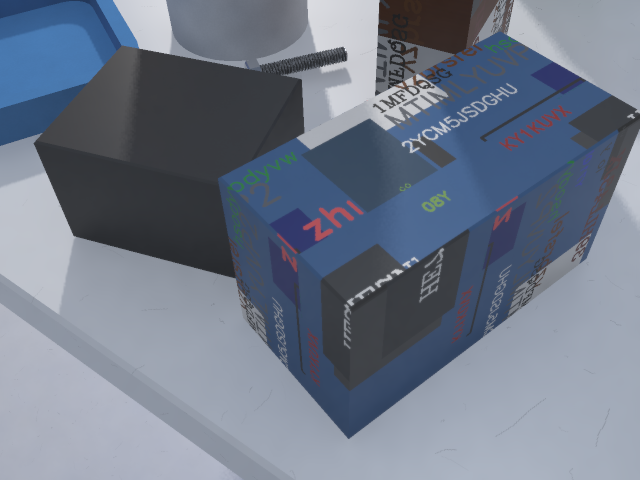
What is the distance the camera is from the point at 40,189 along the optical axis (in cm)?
30.9

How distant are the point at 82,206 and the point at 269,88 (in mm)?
85

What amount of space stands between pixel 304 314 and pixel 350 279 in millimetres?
29

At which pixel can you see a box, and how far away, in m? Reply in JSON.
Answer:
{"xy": [164, 151], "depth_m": 0.246}

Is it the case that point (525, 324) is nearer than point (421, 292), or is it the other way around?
point (421, 292)

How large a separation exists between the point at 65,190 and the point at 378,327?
142 millimetres

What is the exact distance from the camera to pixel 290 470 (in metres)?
0.22

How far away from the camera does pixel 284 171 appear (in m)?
0.21

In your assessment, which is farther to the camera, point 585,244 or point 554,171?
point 585,244

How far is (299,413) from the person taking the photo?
23.6 cm

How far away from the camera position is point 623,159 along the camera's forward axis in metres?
0.23

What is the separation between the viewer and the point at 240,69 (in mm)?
277

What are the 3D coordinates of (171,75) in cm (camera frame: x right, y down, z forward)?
(-5.8, -6.4, 27.5)

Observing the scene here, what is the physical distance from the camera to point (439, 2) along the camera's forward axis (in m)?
0.29

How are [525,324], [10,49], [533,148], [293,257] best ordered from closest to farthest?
1. [293,257]
2. [533,148]
3. [525,324]
4. [10,49]

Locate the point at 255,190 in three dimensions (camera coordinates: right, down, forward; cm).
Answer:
(-1.9, -1.4, 20.3)

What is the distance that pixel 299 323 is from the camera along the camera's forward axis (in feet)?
0.69

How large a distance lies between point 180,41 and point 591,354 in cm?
26.0
